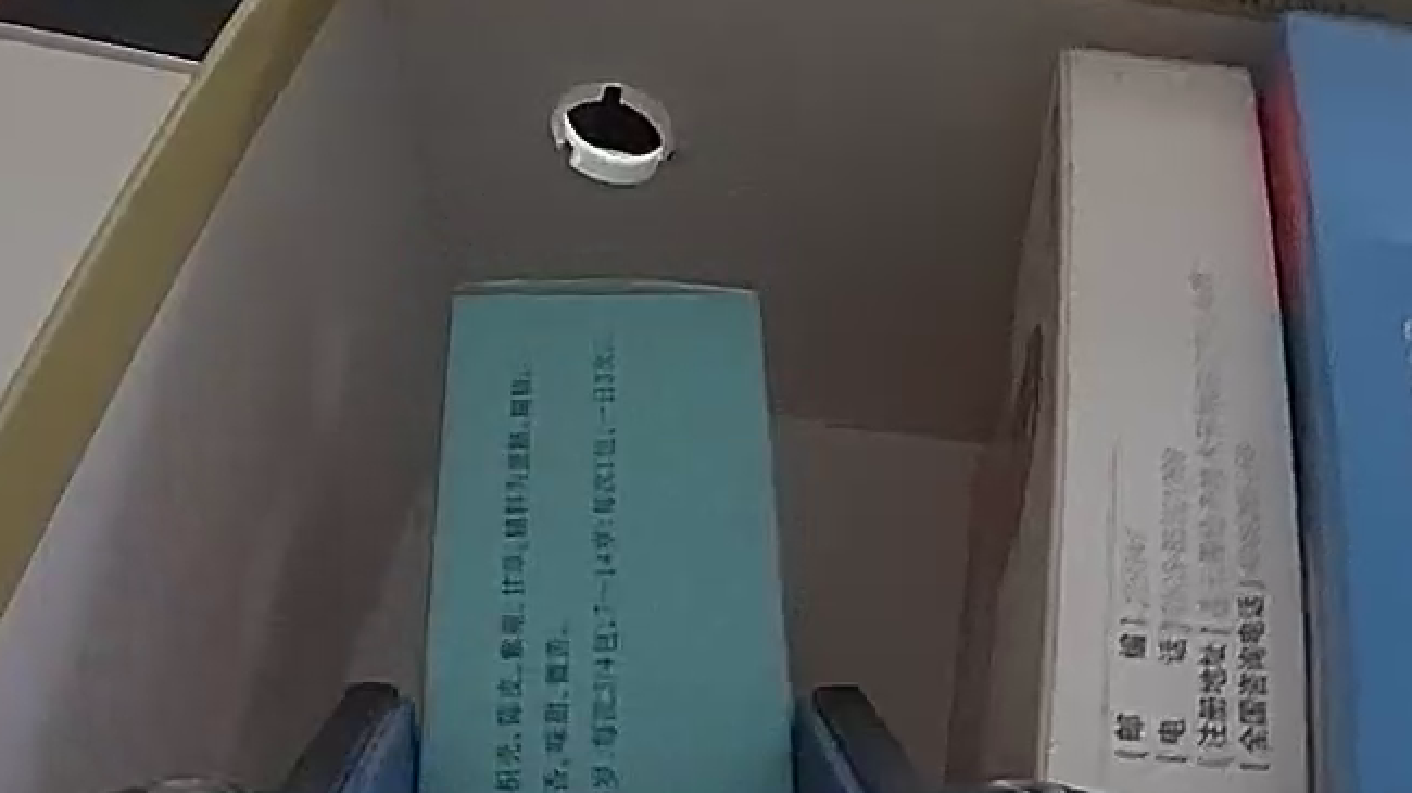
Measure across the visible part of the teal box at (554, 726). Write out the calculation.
Real span ≈ 2.9 cm
Edges: (422, 726), (789, 726)
Span in the image = 789 - 422 = 367 px
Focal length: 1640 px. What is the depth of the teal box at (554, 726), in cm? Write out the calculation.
Depth = focal length * real span / span in the image = 1640 * 2.9 / 367 = 13.0 cm
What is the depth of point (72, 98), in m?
0.36
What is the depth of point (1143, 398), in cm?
16.4
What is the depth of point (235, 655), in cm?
20.2
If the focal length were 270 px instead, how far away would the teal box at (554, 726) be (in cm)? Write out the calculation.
Depth = focal length * real span / span in the image = 270 * 2.9 / 367 = 2.1 cm
